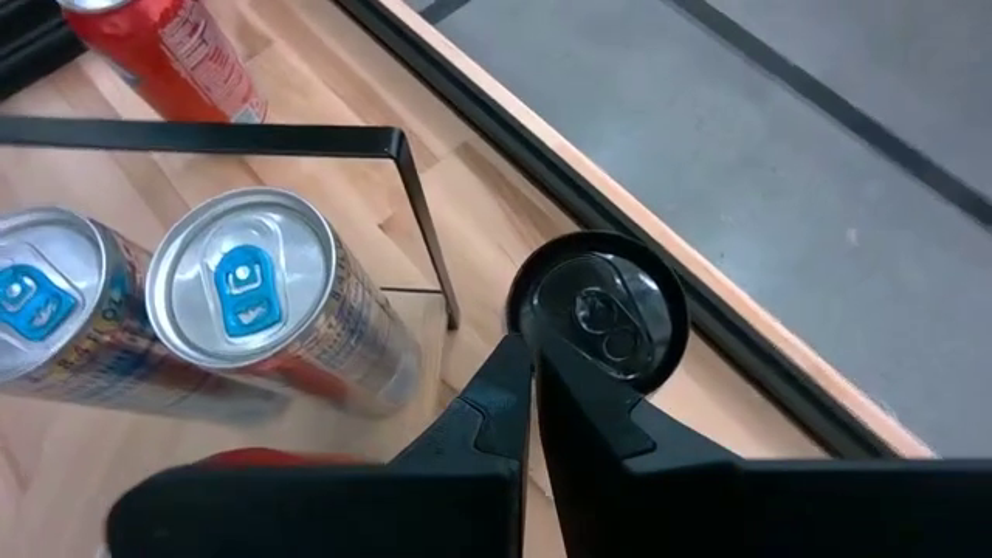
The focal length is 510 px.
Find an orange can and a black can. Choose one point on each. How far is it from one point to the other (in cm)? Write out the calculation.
Orange can: pixel (166, 48), depth ≈ 27.5 cm
Black can: pixel (597, 293), depth ≈ 15.1 cm
Difference across the image ≈ 24.9 cm
Depth difference = 27.5 − 15.1 = 12.4 cm
Total distance = √(difference across the image² + depth difference²) = √(24.9² + 12.4²) = 27.8 cm
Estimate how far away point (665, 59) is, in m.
1.373
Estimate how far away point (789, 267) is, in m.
1.143
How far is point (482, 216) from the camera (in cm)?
33.4
